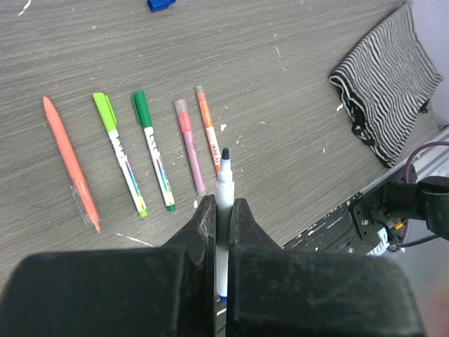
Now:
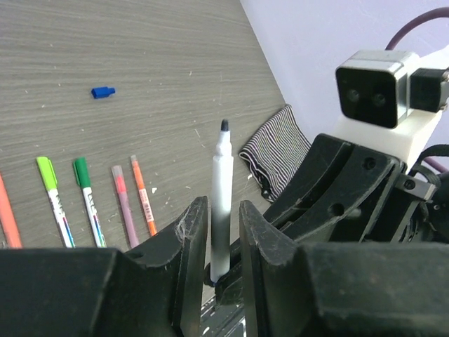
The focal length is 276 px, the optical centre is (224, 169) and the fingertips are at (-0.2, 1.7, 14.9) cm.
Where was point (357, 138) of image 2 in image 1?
out of view
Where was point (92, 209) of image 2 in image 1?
[155, 152]
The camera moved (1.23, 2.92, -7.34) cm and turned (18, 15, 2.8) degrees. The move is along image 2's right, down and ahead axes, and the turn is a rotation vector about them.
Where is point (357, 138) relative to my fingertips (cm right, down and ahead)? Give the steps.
In image 1: out of view, so can't triangulate
Estimated depth ≈ 18.3 cm
Right of the camera = (x − centre x) × depth / focal length = (357 − 224) × 18.3 / 276 = 8.8 cm
Down from the camera = (y − centre y) × depth / focal length = (138 − 169) × 18.3 / 276 = -2.1 cm
Offset = (right, down, depth) − fingertips = (8.8, -2.1, 18.3) − (-0.2, 1.7, 14.9) = (9.0, -3.8, 3.4) cm
Would the fingertips close on that exact spot? no
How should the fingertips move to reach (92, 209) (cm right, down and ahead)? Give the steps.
In image 1: (155, 152)
Lens distortion: small
With the camera's turn undone = (155, 152) rotated by (-18, -15, -2.8) degrees = (68, 250)
Parallax in y = 250 − 209 = 41 px
Pixels from centre = 250 − 169 = 81 px
Depth = (focal length × move down − pixels from centre × move ahead) / parallax = (276 × 2.92 − 81 × (-7.34)) / 41 = (805.92 − (-594.54)) / 41 = 1400.46 / 41 = 34.2 cm
Right of the camera ≈ -16.5 cm
Down from the camera ≈ 5.0 cm
Offset = (right, down, depth) − fingertips = (-16.5, 5.0, 34.2) − (-0.2, 1.7, 14.9) = (-16.3, 3.3, 19.3) cm
Would the fingertips close on that exact spot? no
